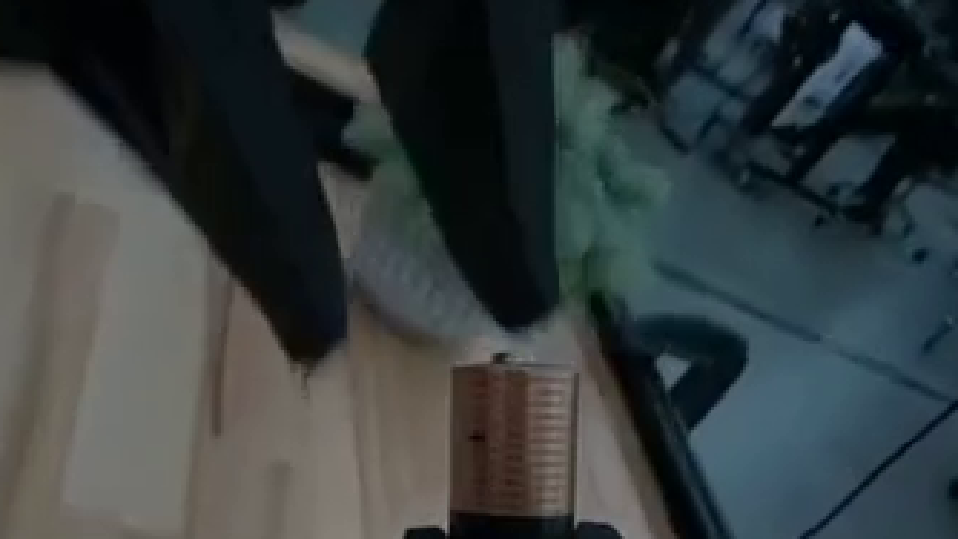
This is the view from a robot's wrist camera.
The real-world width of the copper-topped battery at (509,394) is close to 13 mm.
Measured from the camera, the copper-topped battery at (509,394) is 100 mm away.
